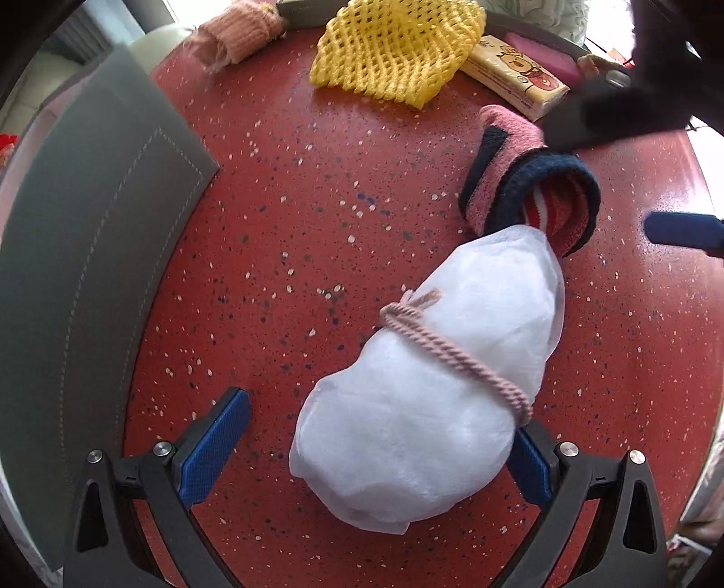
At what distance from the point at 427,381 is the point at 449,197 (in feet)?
0.32

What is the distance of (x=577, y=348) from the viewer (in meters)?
0.11

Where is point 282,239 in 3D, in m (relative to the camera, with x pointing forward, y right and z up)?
(0.123, -0.038, 0.032)

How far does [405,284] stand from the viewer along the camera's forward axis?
0.12 metres

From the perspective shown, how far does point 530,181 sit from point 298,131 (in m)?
0.12

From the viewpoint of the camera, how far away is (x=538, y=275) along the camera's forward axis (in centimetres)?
7.1

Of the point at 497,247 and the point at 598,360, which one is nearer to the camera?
the point at 497,247

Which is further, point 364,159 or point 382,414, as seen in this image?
point 364,159

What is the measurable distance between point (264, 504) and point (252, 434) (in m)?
0.04

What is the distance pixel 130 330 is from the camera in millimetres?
109

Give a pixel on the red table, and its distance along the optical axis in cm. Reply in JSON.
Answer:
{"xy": [317, 204], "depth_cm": 12.4}

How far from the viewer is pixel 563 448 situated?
0.06 m

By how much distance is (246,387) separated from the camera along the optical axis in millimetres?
116

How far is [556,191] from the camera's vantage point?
79mm

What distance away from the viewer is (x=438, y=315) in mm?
69

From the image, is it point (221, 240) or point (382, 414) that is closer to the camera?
point (382, 414)

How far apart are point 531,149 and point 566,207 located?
0.086ft

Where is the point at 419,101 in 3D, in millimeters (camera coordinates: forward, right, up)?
(120, 30, 114)
